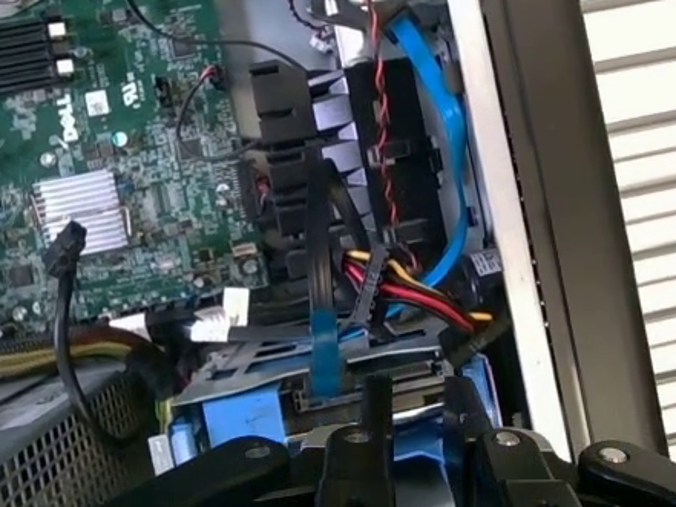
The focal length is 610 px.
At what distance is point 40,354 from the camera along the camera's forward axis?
275mm

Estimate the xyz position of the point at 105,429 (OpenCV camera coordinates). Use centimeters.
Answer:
(-10.5, 7.9, 28.0)

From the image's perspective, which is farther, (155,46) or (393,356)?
(155,46)

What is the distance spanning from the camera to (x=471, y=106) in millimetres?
198

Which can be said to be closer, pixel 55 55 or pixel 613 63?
pixel 55 55

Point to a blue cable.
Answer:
(324,345)

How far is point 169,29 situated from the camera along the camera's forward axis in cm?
34.8

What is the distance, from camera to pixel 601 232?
0.652 feet

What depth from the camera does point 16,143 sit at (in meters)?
0.351

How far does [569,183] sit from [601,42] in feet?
0.738

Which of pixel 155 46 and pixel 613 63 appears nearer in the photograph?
pixel 155 46

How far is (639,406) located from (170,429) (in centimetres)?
16.4

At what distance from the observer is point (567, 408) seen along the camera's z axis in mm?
203

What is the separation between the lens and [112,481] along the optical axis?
0.295 metres

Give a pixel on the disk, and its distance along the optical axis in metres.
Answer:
(275, 391), 0.218 metres

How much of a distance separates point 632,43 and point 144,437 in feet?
1.222

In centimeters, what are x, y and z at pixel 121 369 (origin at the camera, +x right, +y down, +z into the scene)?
(-11.8, 6.3, 33.9)

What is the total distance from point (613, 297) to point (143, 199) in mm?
260

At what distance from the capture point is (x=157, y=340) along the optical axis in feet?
0.993
